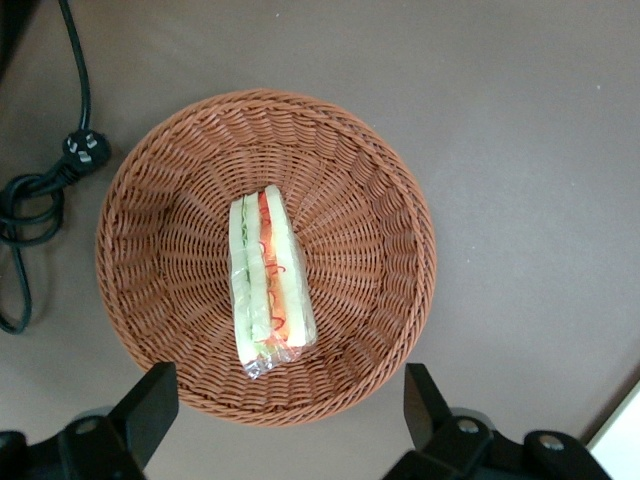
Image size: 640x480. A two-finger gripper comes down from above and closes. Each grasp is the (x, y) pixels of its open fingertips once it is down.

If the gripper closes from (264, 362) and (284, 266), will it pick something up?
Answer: No

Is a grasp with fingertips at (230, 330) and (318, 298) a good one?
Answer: Yes

